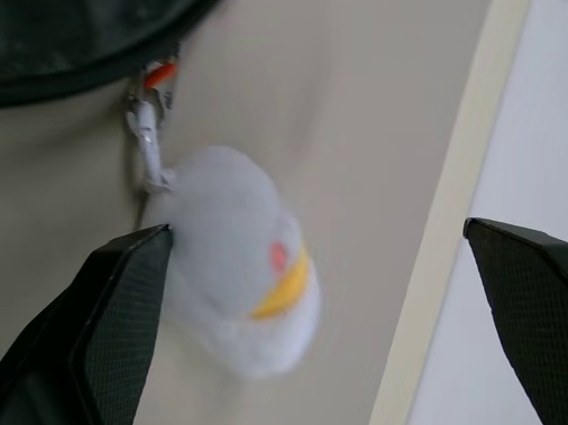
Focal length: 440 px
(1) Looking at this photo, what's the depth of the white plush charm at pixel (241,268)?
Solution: Approximately 4.5 inches.
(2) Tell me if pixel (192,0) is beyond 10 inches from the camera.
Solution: No.
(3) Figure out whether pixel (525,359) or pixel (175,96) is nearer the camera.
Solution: Pixel (525,359).
